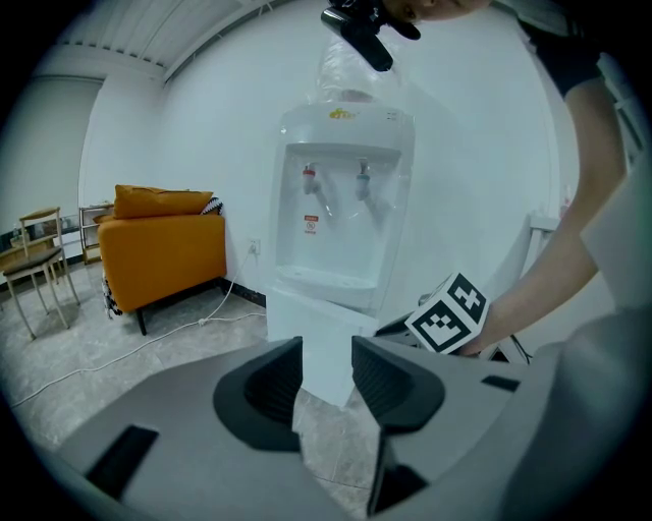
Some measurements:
Tell me the distance from the viewpoint to pixel [294, 205].
=> 349 millimeters
how far away is pixel [263, 169] from pixel [406, 262]
=> 820 millimeters
Is pixel [263, 169] less than 460 millimeters away from where the picture was taken?
=> no
Has pixel [429, 276] got more than 1000 millimeters of space between it and the camera?
=> no
Give me the range from the camera to pixel [425, 293].
=> 591 millimeters
